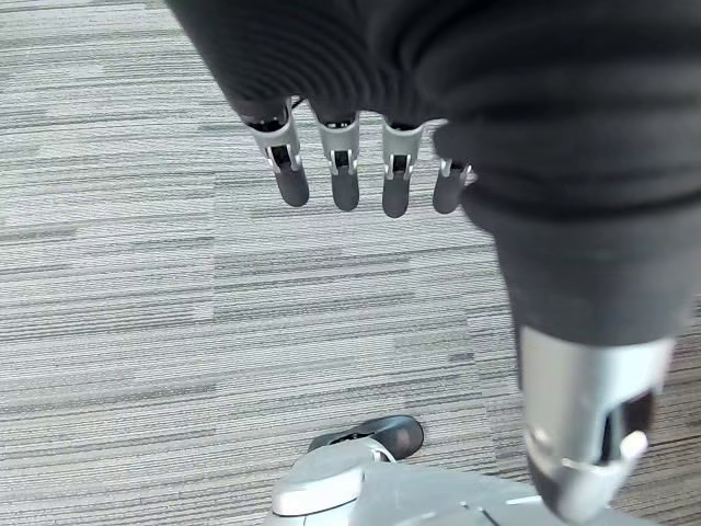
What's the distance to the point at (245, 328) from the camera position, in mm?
542 mm or so.

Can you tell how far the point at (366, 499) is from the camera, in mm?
202 mm.

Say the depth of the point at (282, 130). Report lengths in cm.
Depth: 12.2 cm.

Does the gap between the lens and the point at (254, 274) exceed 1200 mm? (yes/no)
no

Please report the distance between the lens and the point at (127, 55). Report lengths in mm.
It's roughly 664 mm from the lens.

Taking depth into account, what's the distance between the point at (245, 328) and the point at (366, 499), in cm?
Roughly 38.9 cm in a straight line.

